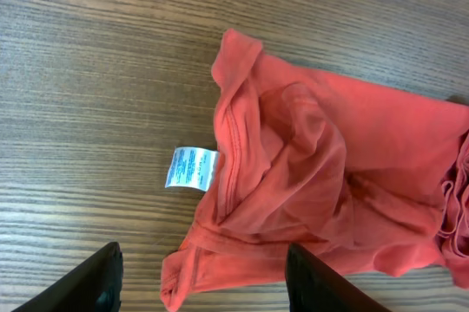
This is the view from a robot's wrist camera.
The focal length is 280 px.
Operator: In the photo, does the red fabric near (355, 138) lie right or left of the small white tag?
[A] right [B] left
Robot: A
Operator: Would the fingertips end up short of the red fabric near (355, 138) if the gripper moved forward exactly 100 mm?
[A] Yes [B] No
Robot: A
